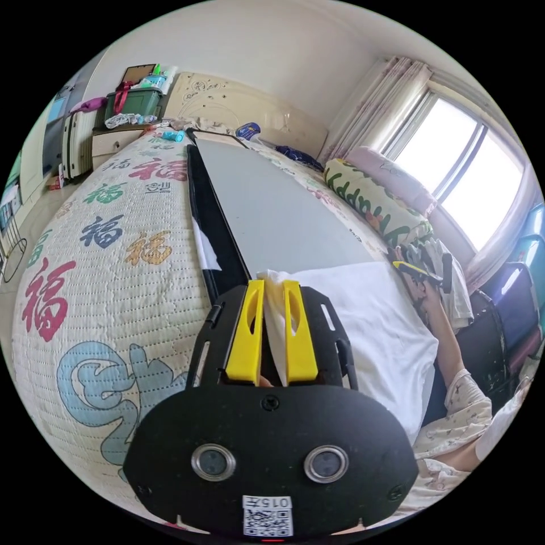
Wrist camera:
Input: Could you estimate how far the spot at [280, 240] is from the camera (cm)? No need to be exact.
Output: 43
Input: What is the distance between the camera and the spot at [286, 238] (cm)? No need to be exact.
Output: 45
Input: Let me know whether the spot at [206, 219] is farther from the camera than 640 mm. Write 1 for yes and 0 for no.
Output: 0
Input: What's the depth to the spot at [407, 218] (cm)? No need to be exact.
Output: 110
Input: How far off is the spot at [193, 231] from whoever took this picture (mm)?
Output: 324
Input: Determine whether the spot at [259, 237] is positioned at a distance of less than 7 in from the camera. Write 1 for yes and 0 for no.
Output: 0
